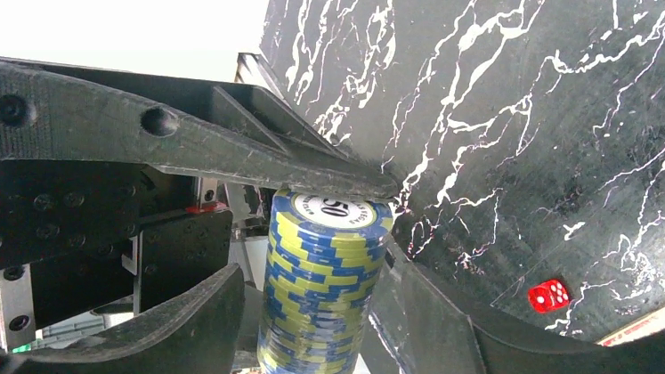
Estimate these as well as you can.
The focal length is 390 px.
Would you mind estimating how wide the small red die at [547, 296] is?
The true width of the small red die at [547, 296] is 2.3 centimetres.
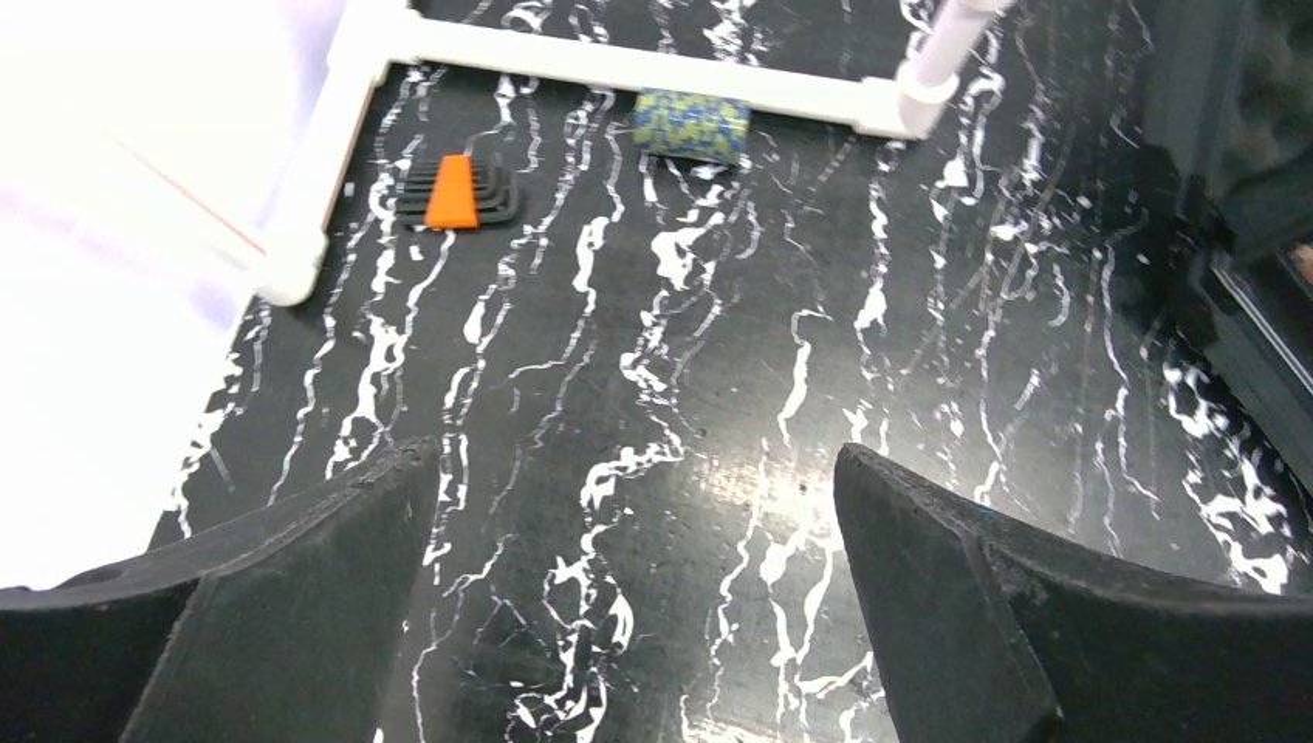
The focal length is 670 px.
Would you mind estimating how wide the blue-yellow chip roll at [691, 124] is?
The true width of the blue-yellow chip roll at [691, 124] is 3.7 centimetres.
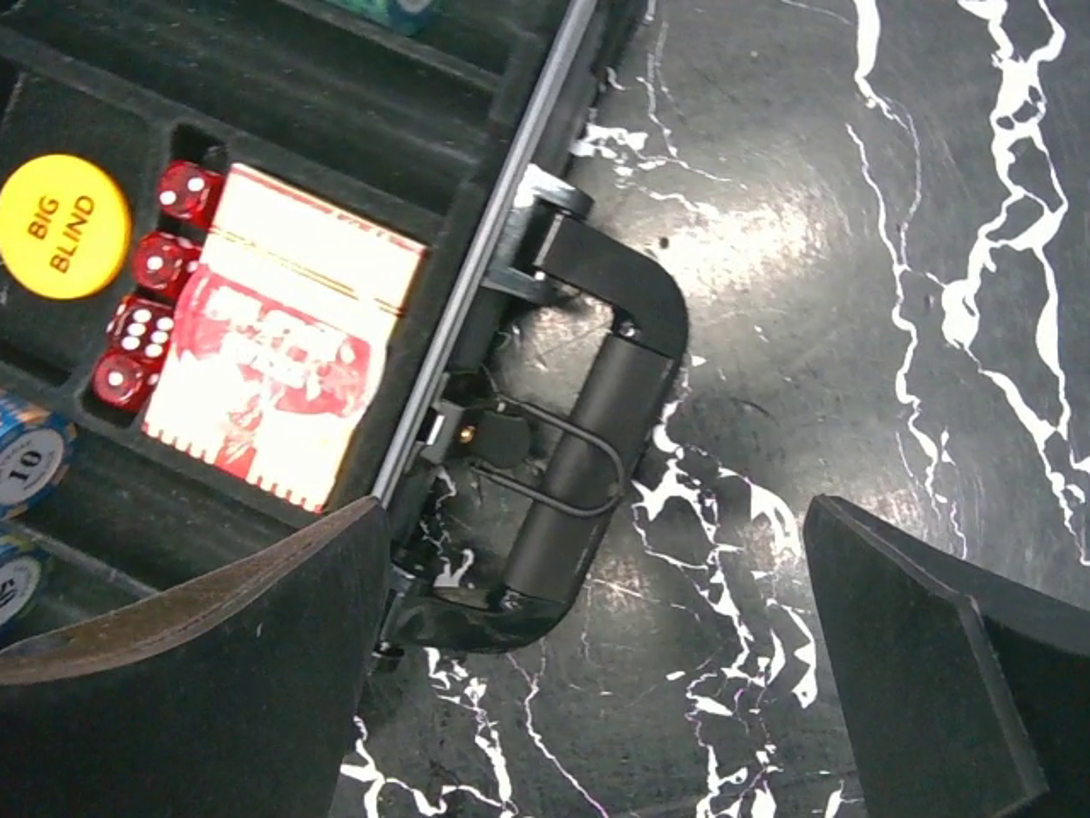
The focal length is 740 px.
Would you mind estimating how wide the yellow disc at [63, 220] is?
The true width of the yellow disc at [63, 220] is 5.0 centimetres.
